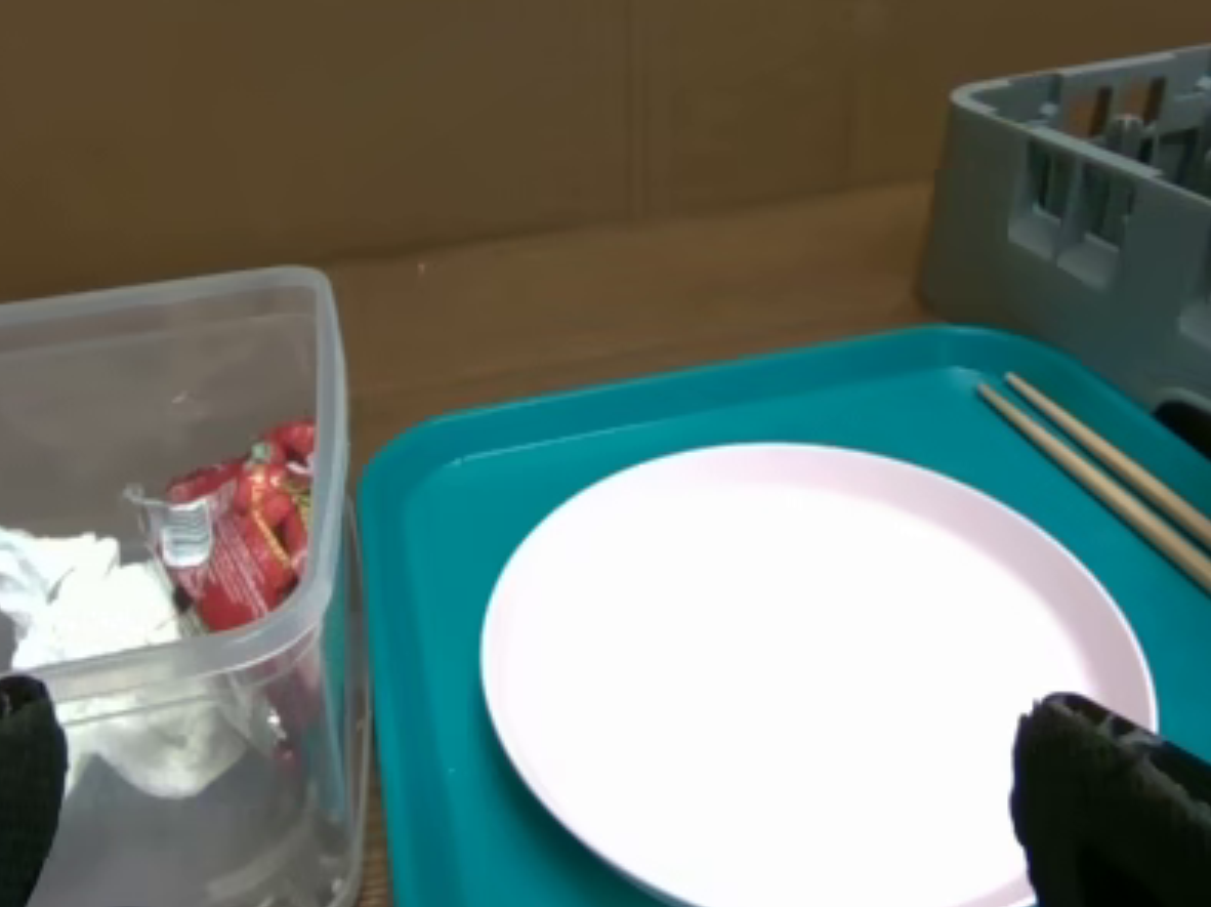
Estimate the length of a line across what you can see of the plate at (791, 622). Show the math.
Real span ≈ 18.0 cm
Opposite edges: (484, 685), (1151, 685)
Span in the image = 1151 − 484 = 667 px
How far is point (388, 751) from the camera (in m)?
0.276
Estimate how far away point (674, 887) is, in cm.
23.5
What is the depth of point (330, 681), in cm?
21.5
